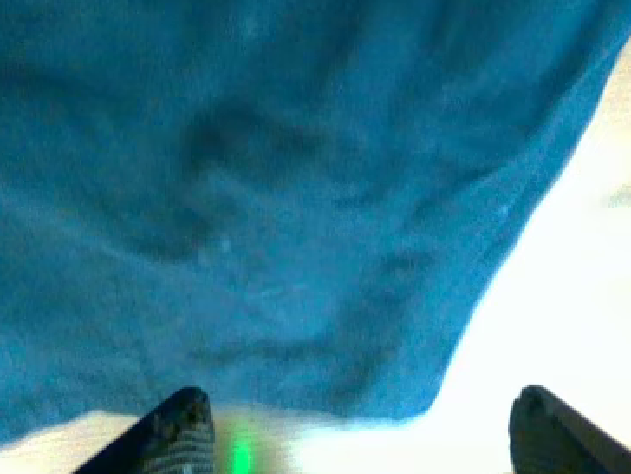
1. Where does the cloth near x=195, y=125 sit, left or right, with respect to the gripper?
left
2. remaining gripper advance to the cloth near x=195, y=125 (inches)?
3.0
3. Would you say the end effector should go up or down, in its camera view, to point directly at the cloth near x=195, y=125?
up
